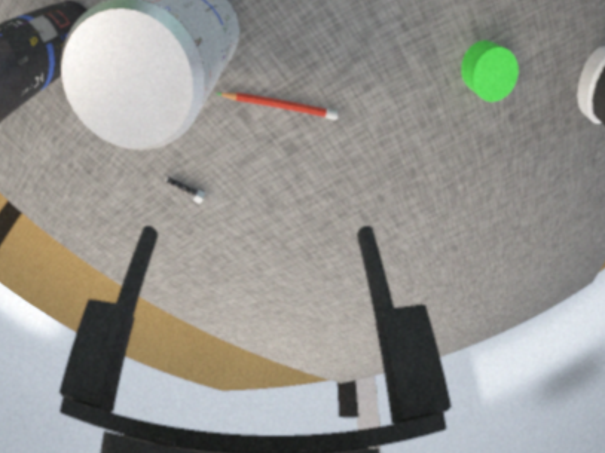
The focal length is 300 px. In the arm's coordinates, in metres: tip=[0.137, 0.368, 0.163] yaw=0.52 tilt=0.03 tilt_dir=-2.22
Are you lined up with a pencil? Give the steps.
Pencil: at (281, 104)
Where the gripper would land: (269, 103)
Gap right in the image ≈ 0.010 m
Gap up in the image ≈ -0.001 m
Image right, in the arm's axes = (cos(yaw), sin(yaw)) = (cos(0.52), sin(0.52)) = (0.868, 0.497)
Image up, in the arm's axes = (-sin(yaw), cos(yaw)) = (-0.497, 0.868)
Move = gap right × image right + gap up × image up = 0.010 × (0.868, 0.497) + (-0.001) × (-0.497, 0.868) = (0.009, 0.004) m
Target = tip + move = (0.137, 0.368) + (0.009, 0.004) = (0.146, 0.372) m
Length of the move = √(0.009² + 0.004²) = 0.010 m
Lined up (within 0.02 m)? 0.010 < 0.02, so yes
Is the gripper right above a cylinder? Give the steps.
Cylinder: at (489, 70)
Where the gripper would land: (269, 103)
Gap right in the image ≈ 0.174 m
Gap up in the image ≈ 0.049 m
Image right, in the arm's axes = (cos(yaw), sin(yaw)) = (cos(0.52), sin(0.52)) = (0.868, 0.497)
Image up, in the arm's axes = (-sin(yaw), cos(yaw)) = (-0.497, 0.868)
Move = gap right × image right + gap up × image up = 0.174 × (0.868, 0.497) + 0.049 × (-0.497, 0.868) = (0.127, 0.129) m
Target = tip + move = (0.137, 0.368) + (0.127, 0.129) = (0.264, 0.497) m
Length of the move = √(0.127² + 0.129²) = 0.181 m
Lined up (within 0.02 m)? 0.181 ≥ 0.02, so no
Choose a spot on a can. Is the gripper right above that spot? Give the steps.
Can: at (147, 63)
Where the gripper would land: (269, 103)
Gap right in the image ≈ -0.042 m
Gap up in the image ≈ 0.068 m
Image right, in the arm's axes = (cos(yaw), sin(yaw)) = (cos(0.52), sin(0.52)) = (0.868, 0.497)
Image up, in the arm's axes = (-sin(yaw), cos(yaw)) = (-0.497, 0.868)
Move = gap right × image right + gap up × image up = -0.042 × (0.868, 0.497) + 0.068 × (-0.497, 0.868) = (-0.070, 0.038) m
Target = tip + move = (0.137, 0.368) + (-0.070, 0.038) = (0.067, 0.406) m
Length of the move = √((-0.070)² + 0.038²) = 0.080 m
Lined up (within 0.02 m)? 0.080 ≥ 0.02, so no
